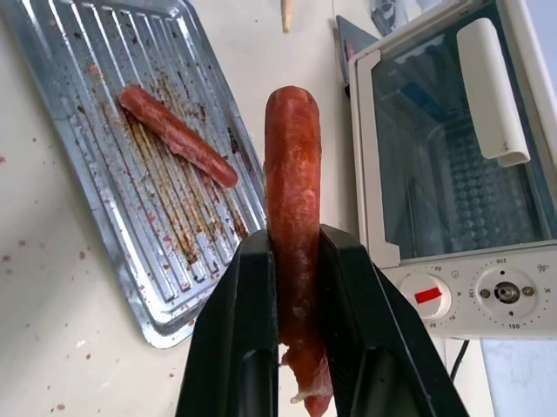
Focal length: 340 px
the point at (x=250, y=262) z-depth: 7.3cm.
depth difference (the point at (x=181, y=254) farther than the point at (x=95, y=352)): 4.5cm.
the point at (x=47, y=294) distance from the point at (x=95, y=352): 3.8cm.
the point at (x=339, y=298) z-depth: 6.7cm.
